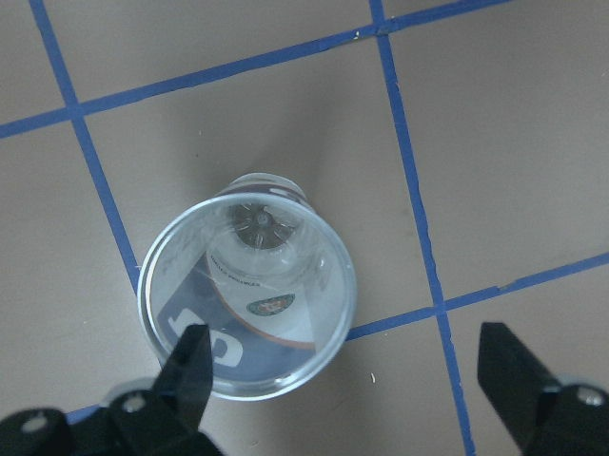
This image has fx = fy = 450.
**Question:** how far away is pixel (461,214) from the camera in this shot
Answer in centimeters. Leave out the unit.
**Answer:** 37.8

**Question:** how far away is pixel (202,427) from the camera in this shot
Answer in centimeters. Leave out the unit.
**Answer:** 38.9

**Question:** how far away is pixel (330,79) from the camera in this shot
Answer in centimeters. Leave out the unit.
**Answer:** 35.0

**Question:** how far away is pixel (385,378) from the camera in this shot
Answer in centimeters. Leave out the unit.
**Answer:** 39.7

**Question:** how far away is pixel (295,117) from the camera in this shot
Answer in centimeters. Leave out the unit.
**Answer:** 35.3

